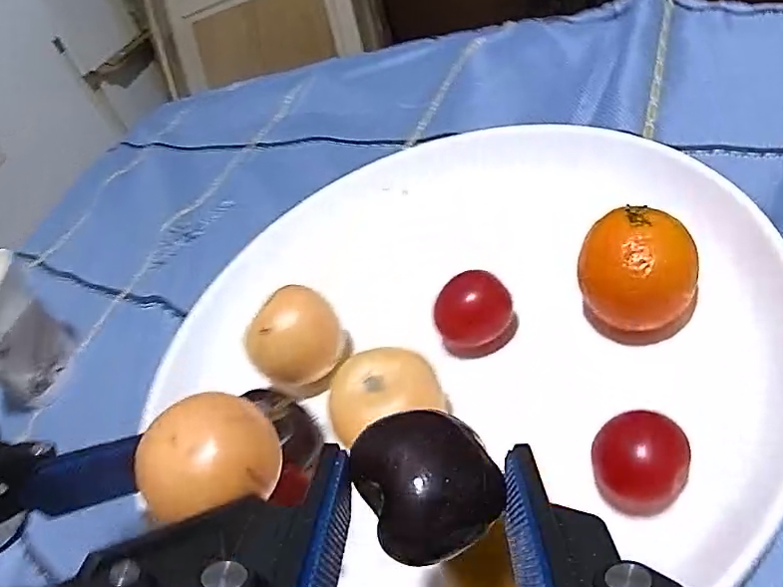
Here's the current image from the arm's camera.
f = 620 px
**Planning a pinch grasp on the dark fruit: how wide is it?**
25 mm

